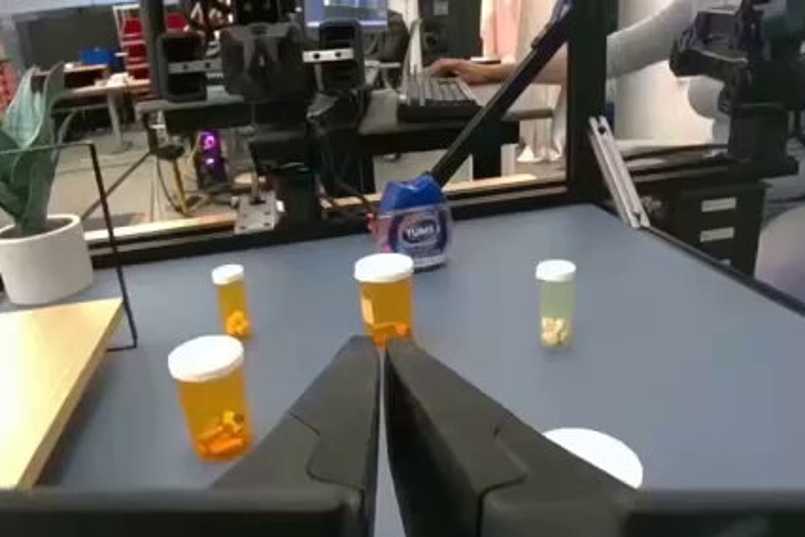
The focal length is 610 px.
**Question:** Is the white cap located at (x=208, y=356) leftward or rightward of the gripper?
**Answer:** left

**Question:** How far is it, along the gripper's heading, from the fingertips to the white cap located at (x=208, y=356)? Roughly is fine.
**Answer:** 20 centimetres

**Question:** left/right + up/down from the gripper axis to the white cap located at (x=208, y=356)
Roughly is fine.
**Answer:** left by 7 centimetres, down by 11 centimetres

